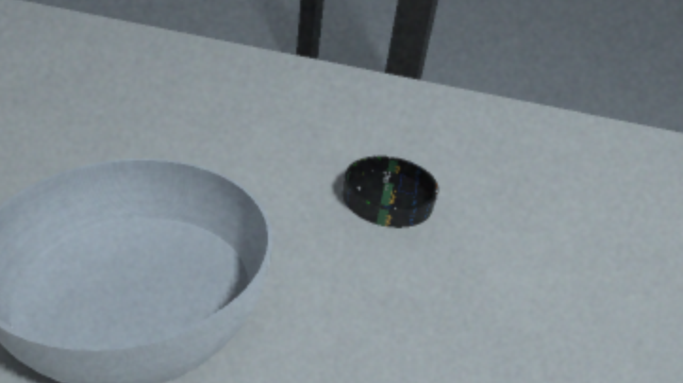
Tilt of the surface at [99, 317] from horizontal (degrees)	0
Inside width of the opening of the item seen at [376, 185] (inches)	2.4
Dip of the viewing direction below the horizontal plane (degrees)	35
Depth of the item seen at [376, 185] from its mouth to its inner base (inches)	0.5
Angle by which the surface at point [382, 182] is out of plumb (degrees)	90
